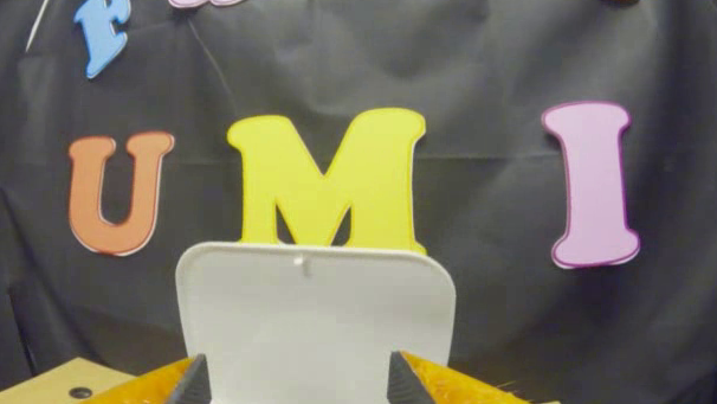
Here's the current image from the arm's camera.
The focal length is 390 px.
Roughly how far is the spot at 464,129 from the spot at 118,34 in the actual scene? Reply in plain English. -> About 825 millimetres apart.
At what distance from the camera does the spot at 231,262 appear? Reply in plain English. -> That's 231 millimetres.
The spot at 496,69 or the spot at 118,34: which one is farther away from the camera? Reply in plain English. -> That's the spot at 118,34.
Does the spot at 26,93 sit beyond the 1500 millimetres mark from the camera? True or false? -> false
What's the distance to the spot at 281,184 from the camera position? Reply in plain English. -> The depth is 631 millimetres.
